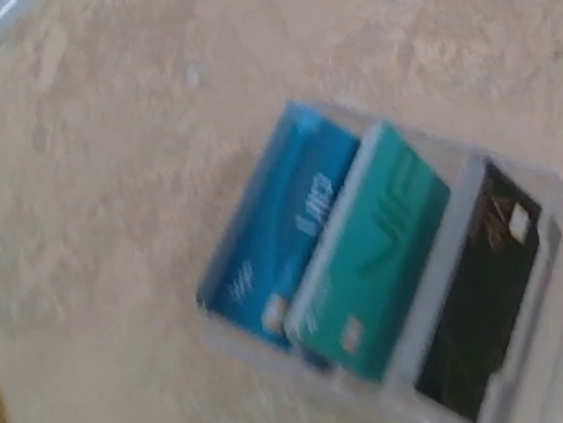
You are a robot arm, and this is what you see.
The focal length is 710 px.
So is point x=142, y=178 further from the camera than 0.9 meters, would you say?
nope
For this image, determine the depth of point x=142, y=259.
~0.356 meters
Checking: how far is point x=142, y=210 from my camera right now?
~0.369 meters
From the viewpoint of this shot, is point x=162, y=414 under 0.2 meters away?
nope
In this photo, does point x=113, y=373 lie less than 0.5 meters from the point the shot was taken from?
yep
Point x=118, y=29 — depth?
~0.435 meters
Find the depth of point x=424, y=183.
~0.280 meters
